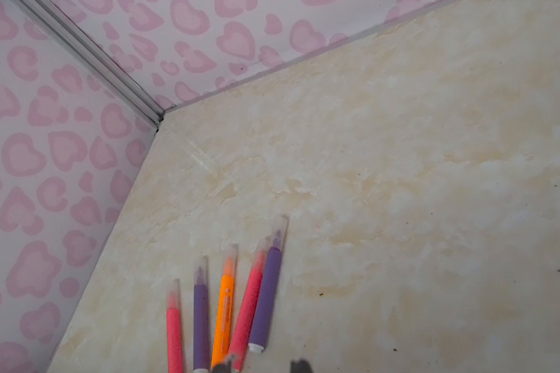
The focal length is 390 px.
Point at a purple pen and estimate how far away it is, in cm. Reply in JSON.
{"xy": [264, 309], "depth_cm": 39.2}
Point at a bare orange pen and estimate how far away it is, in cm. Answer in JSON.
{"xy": [222, 335], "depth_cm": 40.3}
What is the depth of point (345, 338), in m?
0.337
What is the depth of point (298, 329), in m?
0.369
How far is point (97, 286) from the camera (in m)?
0.617
